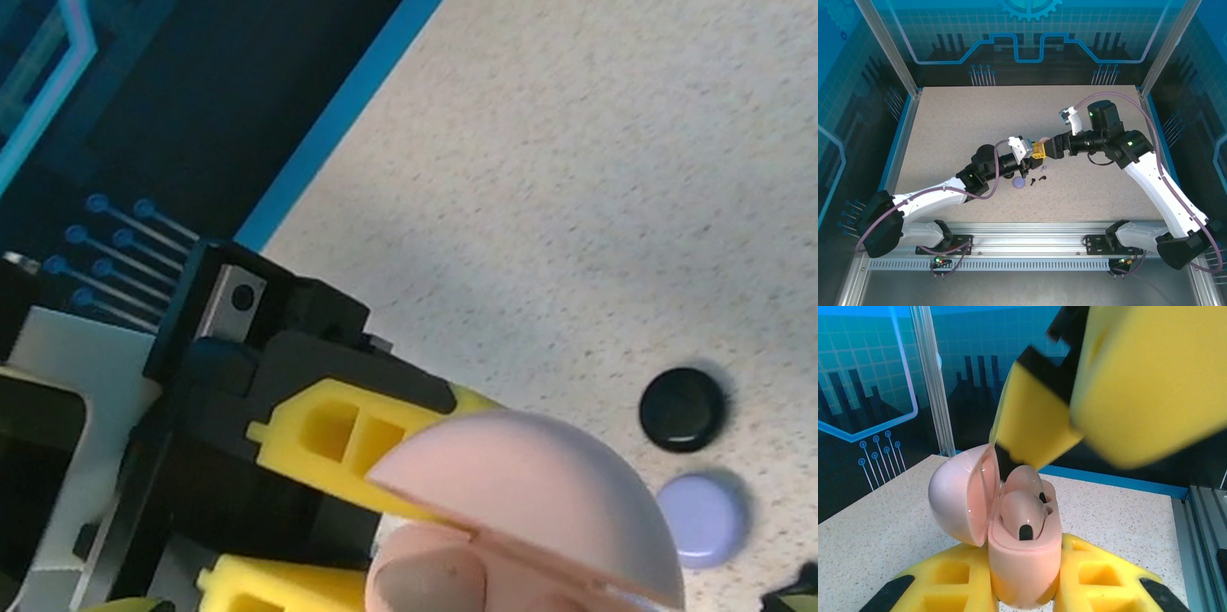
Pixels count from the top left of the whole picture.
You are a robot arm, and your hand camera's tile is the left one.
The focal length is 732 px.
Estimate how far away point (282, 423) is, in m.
0.13
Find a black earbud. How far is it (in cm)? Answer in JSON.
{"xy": [802, 575], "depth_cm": 34.7}
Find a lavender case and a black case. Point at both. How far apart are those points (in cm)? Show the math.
Lavender case: at (705, 519), depth ≈ 36.9 cm
Black case: at (681, 408), depth ≈ 39.7 cm
Offset in the image plane ≈ 5.5 cm
Depth offset = 39.7 − 36.9 = 2.8 cm
Total distance = √(offset in the image plane² + depth offset²) = √(5.5² + 2.8²) = 6.2 cm
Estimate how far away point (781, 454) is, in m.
0.38
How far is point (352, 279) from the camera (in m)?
0.63
